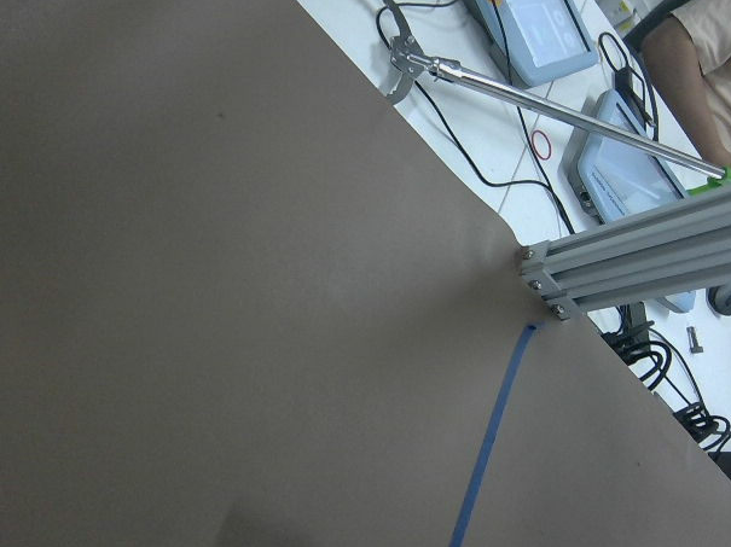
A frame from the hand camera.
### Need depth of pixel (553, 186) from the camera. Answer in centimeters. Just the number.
73

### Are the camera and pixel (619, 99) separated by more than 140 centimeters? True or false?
false

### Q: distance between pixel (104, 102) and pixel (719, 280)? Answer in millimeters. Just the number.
393

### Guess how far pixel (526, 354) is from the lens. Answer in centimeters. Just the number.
45

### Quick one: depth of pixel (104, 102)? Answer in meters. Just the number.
0.29

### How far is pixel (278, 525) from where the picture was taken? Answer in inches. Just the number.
11

